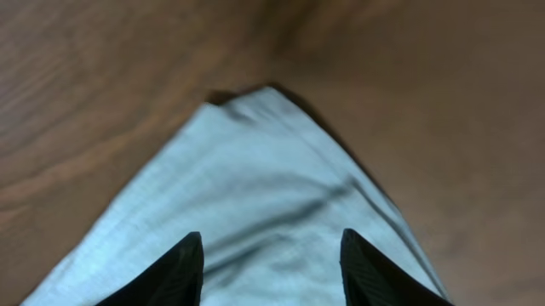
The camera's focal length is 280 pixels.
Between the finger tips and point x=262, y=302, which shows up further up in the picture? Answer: the finger tips
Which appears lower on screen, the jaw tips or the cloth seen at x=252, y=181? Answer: the jaw tips
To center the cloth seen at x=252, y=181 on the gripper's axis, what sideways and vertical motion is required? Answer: 14mm to the left and 35mm down
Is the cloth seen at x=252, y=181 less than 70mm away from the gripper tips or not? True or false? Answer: false
